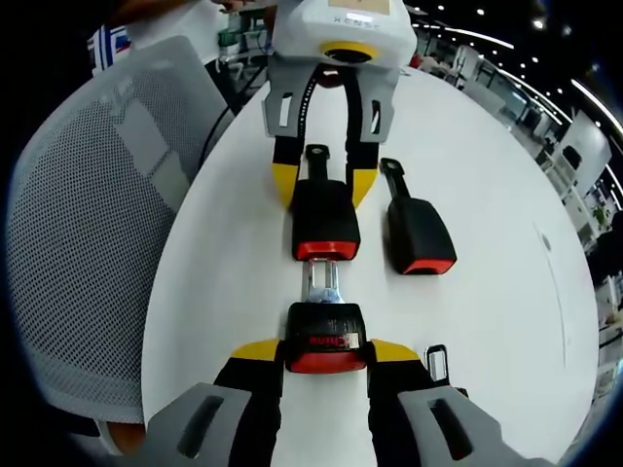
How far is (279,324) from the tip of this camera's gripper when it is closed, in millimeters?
38

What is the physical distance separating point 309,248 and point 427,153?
278 mm

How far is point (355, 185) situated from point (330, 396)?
0.176 m

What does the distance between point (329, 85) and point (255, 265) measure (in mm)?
174

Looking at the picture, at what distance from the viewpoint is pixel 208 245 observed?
17.0 centimetres

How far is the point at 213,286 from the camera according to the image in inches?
6.00

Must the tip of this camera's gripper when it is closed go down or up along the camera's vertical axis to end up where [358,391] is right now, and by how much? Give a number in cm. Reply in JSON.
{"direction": "down", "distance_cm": 5.0}

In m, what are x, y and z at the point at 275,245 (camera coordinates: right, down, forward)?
(-0.037, 0.003, 0.177)

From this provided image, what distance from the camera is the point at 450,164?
283 mm

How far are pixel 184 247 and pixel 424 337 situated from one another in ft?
0.758

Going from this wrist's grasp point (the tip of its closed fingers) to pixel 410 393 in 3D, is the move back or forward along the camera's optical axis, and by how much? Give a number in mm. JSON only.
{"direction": "back", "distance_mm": 72}

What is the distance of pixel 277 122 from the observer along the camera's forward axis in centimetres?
13.2

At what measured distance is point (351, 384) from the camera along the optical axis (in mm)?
126

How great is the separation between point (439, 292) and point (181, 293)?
0.233m

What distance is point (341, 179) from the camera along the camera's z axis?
226 millimetres

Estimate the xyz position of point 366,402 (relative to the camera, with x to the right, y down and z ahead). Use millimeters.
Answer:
(36, 121, 119)

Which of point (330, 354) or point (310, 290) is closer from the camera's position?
point (330, 354)

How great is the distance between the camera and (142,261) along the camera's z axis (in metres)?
0.151

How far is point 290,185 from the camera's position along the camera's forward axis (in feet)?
0.562

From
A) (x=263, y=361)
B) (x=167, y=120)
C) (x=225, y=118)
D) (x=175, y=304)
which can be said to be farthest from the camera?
(x=225, y=118)

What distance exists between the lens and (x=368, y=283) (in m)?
0.168

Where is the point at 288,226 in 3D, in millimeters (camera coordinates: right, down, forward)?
(-27, -15, 189)

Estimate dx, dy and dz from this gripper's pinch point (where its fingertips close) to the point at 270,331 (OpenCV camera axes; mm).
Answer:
(-40, 5, 16)

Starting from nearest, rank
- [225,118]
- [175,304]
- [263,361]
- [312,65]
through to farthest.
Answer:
[263,361], [312,65], [175,304], [225,118]

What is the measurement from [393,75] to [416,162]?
0.175 metres

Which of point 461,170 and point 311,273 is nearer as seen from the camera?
point 311,273

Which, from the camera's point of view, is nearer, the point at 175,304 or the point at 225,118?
the point at 175,304
